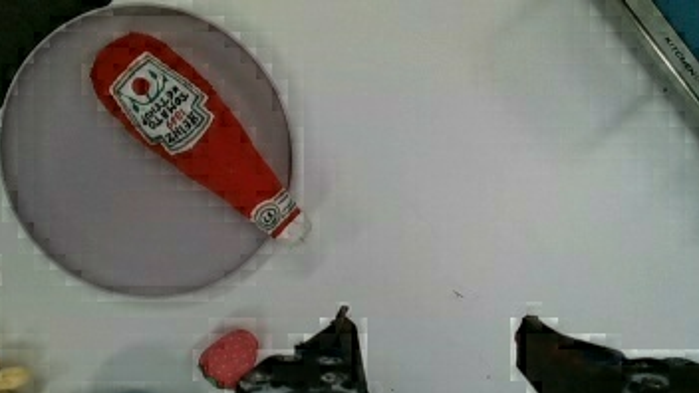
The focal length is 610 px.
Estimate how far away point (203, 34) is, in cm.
51.1
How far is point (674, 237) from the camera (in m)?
0.54
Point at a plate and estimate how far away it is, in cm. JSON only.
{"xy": [78, 217], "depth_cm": 52.5}
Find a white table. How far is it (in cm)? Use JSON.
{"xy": [487, 149], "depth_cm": 54.0}
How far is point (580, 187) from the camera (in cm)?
54.0
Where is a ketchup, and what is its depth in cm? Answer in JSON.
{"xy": [189, 135], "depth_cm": 49.0}
